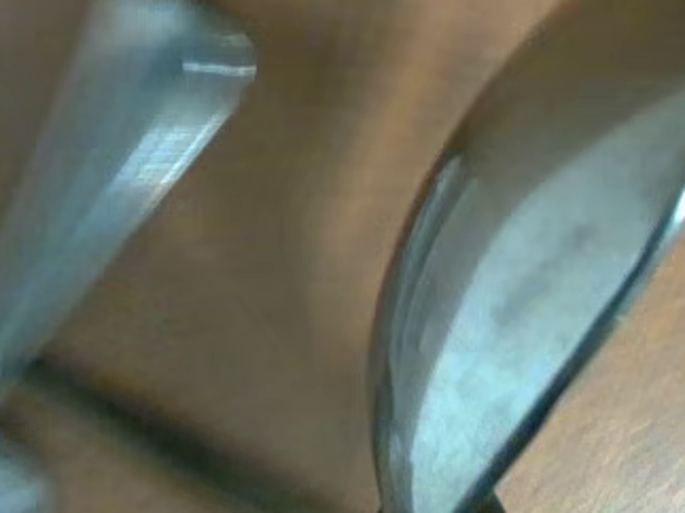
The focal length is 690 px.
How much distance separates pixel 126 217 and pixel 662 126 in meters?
0.10

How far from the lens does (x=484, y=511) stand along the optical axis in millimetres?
76

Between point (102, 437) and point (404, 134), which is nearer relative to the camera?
point (404, 134)

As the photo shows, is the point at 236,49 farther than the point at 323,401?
No

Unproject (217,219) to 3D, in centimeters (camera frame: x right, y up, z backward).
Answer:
(-2.3, 0.7, -13.2)

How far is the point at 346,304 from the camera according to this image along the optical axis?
0.13 m

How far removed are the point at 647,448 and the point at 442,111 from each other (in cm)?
7.3

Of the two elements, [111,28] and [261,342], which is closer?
[111,28]

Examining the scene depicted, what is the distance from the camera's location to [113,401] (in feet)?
0.54

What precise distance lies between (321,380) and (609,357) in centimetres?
5.7

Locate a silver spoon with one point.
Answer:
(571, 240)

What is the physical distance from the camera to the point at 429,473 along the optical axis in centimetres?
7.4

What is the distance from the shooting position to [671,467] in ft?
0.40

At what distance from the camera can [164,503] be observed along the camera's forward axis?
0.577 ft

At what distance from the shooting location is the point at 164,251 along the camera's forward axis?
0.457ft

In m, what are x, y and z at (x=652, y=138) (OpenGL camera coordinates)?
(0.030, 0.011, -0.063)

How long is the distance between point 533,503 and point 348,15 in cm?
10.0

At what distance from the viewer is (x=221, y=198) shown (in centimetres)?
12.9
